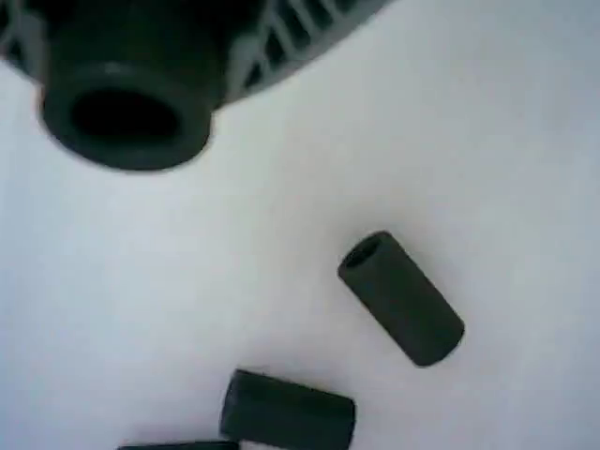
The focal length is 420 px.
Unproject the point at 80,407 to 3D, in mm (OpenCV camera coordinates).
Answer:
(-117, 103, 233)

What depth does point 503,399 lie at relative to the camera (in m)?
0.240

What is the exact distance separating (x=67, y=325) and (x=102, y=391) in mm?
43

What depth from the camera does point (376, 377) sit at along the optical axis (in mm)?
242

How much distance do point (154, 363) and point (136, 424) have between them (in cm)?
3.2

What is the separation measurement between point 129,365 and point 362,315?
0.136m

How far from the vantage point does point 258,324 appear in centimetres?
25.1

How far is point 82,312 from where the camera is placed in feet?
0.822

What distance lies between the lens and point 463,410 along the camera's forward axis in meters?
0.238

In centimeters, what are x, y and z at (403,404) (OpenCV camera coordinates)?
(6.1, 10.3, 23.8)

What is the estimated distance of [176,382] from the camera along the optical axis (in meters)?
0.239

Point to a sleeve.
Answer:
(123,107)

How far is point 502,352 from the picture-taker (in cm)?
24.9

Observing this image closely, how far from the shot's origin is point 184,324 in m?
0.250

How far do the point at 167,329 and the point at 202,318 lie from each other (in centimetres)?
2.1
